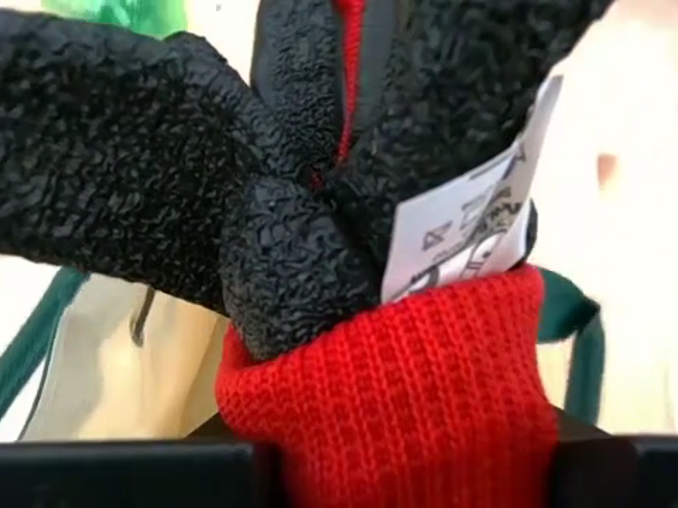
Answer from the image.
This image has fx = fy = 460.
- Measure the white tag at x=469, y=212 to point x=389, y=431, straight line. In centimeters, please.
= 3.3
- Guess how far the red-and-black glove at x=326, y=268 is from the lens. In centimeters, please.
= 6.8
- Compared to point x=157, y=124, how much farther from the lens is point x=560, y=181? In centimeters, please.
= 25.8
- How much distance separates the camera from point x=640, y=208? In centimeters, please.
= 33.1
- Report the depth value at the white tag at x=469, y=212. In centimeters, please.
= 6.9
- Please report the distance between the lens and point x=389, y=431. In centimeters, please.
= 6.2
